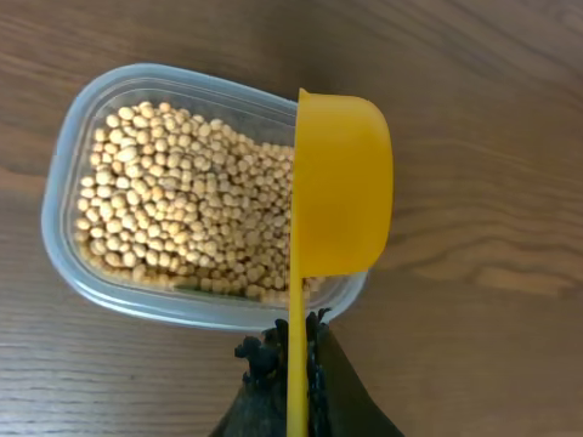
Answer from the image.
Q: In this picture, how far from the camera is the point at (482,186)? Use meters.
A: 0.366
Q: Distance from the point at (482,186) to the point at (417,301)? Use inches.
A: 5.2
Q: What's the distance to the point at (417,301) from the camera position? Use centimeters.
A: 31.9
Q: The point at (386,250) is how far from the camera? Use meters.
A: 0.314
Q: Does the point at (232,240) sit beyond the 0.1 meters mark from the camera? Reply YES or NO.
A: YES
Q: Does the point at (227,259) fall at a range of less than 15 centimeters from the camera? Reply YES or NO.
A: NO
